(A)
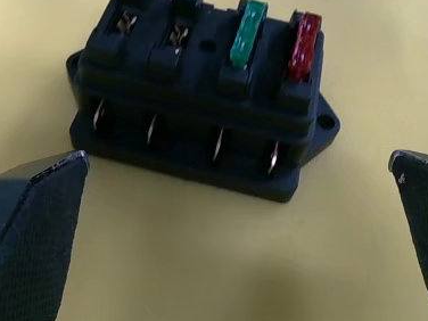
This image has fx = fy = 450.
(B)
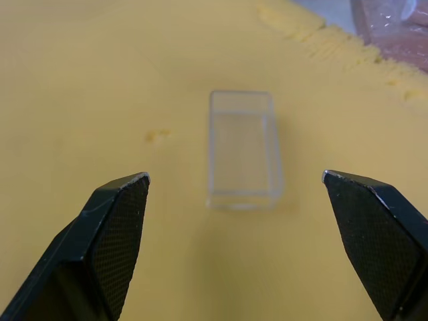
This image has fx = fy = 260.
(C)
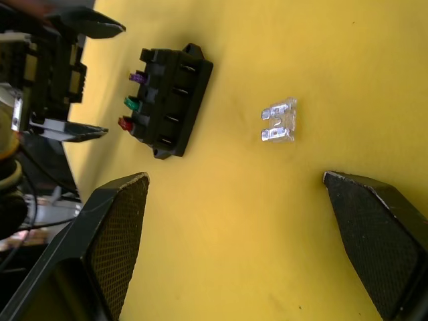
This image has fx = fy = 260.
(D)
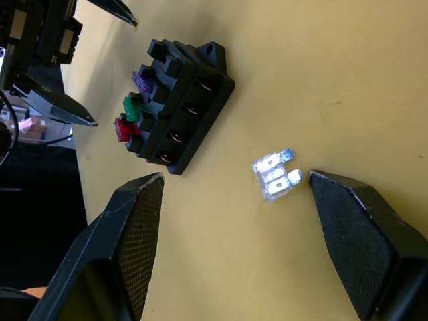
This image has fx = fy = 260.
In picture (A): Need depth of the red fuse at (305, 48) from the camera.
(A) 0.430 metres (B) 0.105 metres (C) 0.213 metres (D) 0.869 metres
(B) 0.105 metres
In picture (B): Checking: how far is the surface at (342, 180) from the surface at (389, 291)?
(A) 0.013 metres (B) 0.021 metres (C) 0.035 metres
(C) 0.035 metres
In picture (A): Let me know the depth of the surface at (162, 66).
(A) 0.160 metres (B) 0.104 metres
(B) 0.104 metres
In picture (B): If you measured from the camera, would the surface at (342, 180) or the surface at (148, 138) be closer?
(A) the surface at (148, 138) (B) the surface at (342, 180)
(B) the surface at (342, 180)
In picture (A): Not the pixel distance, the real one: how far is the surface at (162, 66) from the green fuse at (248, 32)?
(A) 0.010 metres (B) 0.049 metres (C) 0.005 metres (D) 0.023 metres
(D) 0.023 metres
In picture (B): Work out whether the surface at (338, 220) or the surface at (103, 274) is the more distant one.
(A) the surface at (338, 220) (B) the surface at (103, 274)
(A) the surface at (338, 220)
